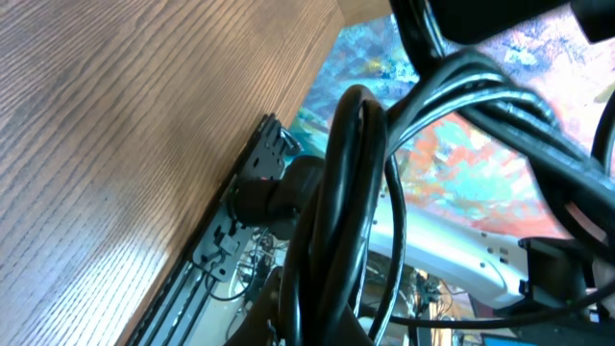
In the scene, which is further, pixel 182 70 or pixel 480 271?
pixel 182 70

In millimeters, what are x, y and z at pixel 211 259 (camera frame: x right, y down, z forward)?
(-116, 103, 375)

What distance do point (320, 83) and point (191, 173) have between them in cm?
66.0

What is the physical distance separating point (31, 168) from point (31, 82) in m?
0.07

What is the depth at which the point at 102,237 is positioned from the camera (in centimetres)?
29.8

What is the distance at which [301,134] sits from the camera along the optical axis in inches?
46.37

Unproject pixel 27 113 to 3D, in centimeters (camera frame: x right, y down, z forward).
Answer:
(-23.0, -4.9, 25.3)

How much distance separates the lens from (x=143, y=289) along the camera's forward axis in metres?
0.33

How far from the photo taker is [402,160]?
1096 mm

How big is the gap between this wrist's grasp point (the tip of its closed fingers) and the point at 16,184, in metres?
0.28

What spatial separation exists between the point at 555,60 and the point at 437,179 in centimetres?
51.6

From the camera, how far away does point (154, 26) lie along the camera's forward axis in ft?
1.14

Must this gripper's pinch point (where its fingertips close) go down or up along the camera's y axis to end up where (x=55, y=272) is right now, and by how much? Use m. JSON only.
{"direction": "down", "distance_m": 0.052}

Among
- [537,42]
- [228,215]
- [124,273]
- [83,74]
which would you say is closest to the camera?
[83,74]

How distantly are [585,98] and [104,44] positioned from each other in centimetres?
93.9

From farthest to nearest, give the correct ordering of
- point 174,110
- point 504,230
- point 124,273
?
point 504,230, point 174,110, point 124,273

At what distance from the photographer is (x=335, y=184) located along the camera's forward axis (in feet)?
0.25

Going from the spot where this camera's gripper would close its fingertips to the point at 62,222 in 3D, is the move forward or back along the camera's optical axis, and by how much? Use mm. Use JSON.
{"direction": "forward", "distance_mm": 177}

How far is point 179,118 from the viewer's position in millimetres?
370

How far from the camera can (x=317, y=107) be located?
1040 millimetres

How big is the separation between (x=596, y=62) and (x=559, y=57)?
0.07 metres

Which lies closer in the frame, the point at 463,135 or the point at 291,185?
the point at 291,185

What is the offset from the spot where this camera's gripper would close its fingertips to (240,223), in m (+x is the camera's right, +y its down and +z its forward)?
(-0.085, 0.030, 0.303)

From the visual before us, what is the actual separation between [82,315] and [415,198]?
1152mm

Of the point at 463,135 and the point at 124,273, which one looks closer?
the point at 124,273

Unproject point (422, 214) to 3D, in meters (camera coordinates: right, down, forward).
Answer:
(0.116, 0.042, 0.317)

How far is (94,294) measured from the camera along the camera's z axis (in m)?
0.29
